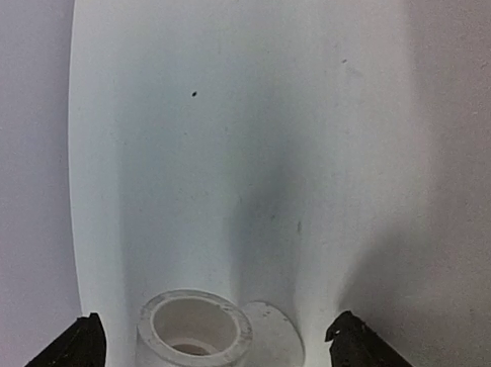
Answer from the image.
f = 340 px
hand lateral shift for the white fitting at pixel column 193, row 336 (cm; use signs: + is right): -1
